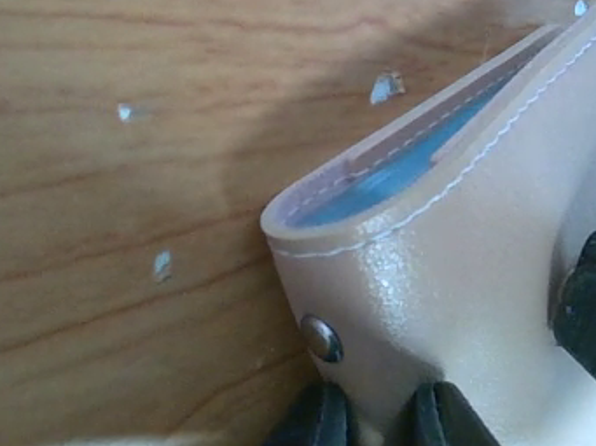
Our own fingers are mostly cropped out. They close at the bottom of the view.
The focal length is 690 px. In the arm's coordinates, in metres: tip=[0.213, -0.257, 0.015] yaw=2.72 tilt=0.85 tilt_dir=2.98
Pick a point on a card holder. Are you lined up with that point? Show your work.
Card holder: pixel (512, 228)
Spot straight below the gripper: (376, 425)
Gap right in the image ≈ 0.018 m
Gap up in the image ≈ 0.027 m
Image right, in the arm's axes = (cos(yaw), sin(yaw)) = (cos(2.72), sin(2.72)) = (-0.912, 0.409)
Image up, in the arm's axes = (-sin(yaw), cos(yaw)) = (-0.409, -0.912)
Move = gap right · image right + gap up · image up = 0.018 · (-0.912, 0.409) + 0.027 · (-0.409, -0.912) = (-0.027, -0.017) m
Target = tip + move = (0.213, -0.257) + (-0.027, -0.017) = (0.186, -0.274) m
Length of the move = √((-0.027)² + (-0.017)²) = 0.032 m
Lined up (within 0.02 m)? 0.032 ≥ 0.02, so no
